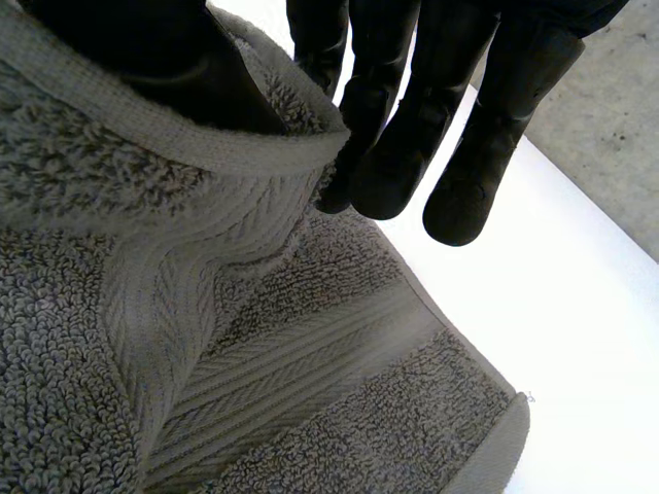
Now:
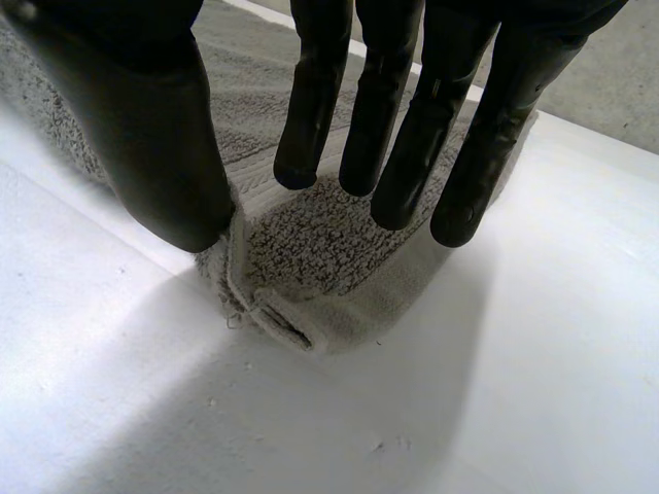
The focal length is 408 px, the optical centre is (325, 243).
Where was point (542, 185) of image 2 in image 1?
[585, 314]
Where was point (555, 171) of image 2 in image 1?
[605, 303]
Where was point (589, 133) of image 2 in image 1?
[657, 271]
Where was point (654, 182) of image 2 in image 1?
out of view
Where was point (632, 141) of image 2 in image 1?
out of view
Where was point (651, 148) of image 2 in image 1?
out of view
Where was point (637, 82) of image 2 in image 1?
out of view
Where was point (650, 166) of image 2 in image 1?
out of view
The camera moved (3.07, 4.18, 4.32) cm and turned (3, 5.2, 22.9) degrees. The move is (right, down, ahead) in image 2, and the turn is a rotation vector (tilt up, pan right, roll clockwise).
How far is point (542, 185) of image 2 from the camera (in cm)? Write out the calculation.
In image 1: (585, 314)
Lens distortion: small
With the camera's turn undone = (585, 314) rotated by (-3, -5.2, -22.9) degrees = (548, 236)
Disparity in y = 236 - 185 = 51 px
Pixels from centre = 236 - 243 = -7 px
Depth = (focal length * move down - pixels from centre * move ahead) / disparity = (408 * 4.18 - (-7) * 4.32) / 51 = (1705.44 - (-30.24)) / 51 = 1735.68 / 51 = 34.0 cm
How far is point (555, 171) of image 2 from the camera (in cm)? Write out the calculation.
In image 1: (605, 303)
Lens distortion: small
With the camera's turn undone = (605, 303) rotated by (-3, -5.2, -22.9) degrees = (560, 219)
Disparity in y = 219 - 171 = 48 px
Pixels from centre = 219 - 243 = -24 px
Depth = (focal length * move down - pixels from centre * move ahead) / disparity = (408 * 4.18 - (-24) * 4.32) / 48 = (1705.44 - (-103.68)) / 48 = 1809.12 / 48 = 37.7 cm
